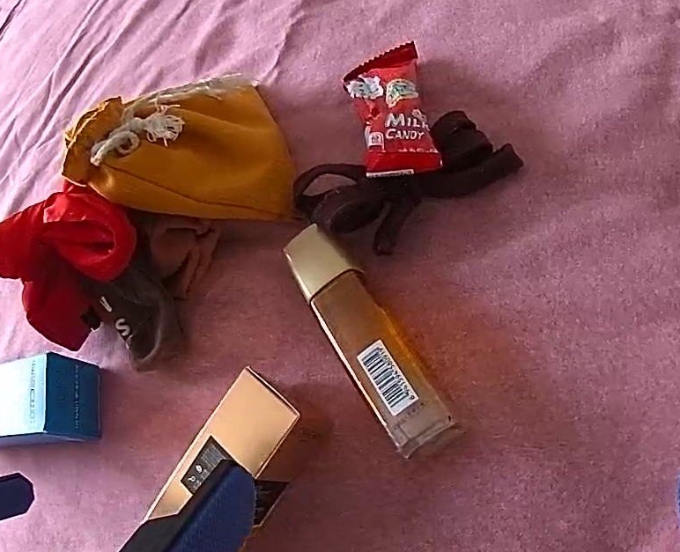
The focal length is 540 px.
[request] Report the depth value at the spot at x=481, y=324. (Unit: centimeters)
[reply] approximately 24cm
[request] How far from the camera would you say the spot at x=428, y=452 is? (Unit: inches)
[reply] approximately 8in
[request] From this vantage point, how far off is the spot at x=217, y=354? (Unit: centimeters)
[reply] approximately 28cm
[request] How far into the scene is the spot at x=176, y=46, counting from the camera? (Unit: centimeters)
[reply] approximately 43cm
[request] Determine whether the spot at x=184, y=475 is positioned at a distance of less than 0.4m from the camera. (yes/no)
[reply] yes
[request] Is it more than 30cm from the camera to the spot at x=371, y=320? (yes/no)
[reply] no
